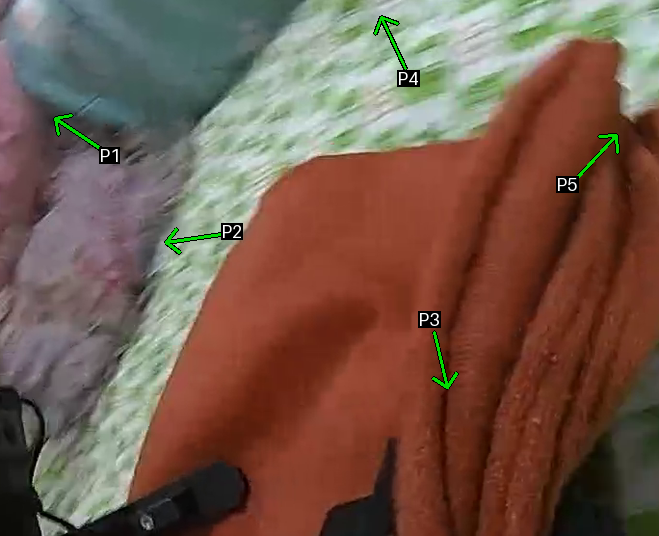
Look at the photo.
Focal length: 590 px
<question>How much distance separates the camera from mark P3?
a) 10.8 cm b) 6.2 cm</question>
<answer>a)</answer>
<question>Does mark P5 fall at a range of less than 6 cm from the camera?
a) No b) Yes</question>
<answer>a)</answer>
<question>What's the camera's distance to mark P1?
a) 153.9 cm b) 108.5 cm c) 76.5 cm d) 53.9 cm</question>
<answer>c)</answer>
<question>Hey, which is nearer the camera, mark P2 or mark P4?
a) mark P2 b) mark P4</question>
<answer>b)</answer>
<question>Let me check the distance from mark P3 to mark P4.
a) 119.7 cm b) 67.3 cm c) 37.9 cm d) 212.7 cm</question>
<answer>c)</answer>
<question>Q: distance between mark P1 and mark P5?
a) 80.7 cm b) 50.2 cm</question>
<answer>a)</answer>
